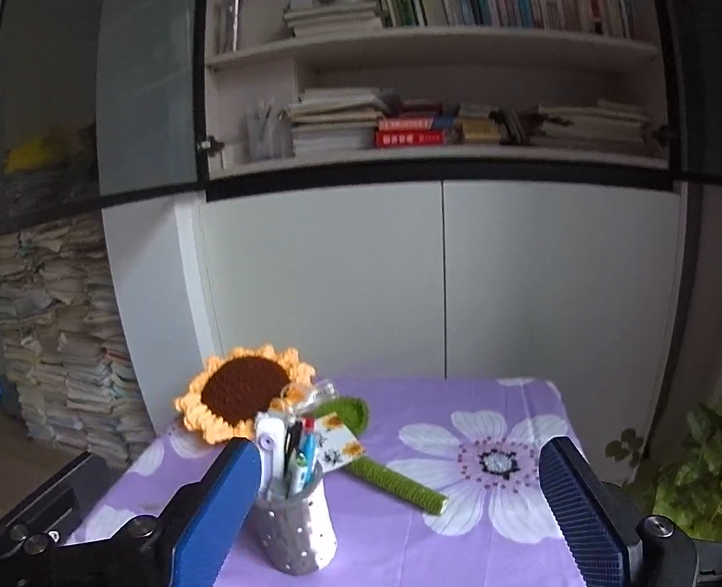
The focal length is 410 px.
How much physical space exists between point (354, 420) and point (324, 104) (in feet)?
2.105

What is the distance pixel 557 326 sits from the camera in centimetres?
80.7

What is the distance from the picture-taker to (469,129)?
0.806 m

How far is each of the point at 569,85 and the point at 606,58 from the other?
188mm

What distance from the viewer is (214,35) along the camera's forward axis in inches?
31.47

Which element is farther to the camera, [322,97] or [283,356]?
[322,97]

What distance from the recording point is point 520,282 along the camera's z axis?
0.796 meters

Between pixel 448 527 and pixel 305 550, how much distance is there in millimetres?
148

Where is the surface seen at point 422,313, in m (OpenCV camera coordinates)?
(0.128, 0.041, 0.851)

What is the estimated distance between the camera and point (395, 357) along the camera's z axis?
2.920 ft

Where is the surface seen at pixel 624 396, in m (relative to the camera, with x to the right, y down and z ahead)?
(0.626, 0.238, 0.823)

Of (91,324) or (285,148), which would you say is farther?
(91,324)

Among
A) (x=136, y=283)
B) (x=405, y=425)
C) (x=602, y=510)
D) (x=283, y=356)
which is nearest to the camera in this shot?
(x=602, y=510)

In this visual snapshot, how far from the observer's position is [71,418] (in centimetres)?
121.0

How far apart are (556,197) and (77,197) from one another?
0.851 m

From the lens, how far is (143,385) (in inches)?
37.92

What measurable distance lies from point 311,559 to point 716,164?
90.3 cm

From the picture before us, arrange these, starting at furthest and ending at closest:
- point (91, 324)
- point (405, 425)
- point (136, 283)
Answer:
point (91, 324) > point (136, 283) > point (405, 425)

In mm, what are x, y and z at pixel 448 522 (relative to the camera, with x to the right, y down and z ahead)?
(85, 231, 367)

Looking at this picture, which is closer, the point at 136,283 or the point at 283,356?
the point at 283,356

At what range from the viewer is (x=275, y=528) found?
29.8cm

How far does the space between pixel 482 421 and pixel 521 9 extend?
907 millimetres

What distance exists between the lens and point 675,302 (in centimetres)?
73.7
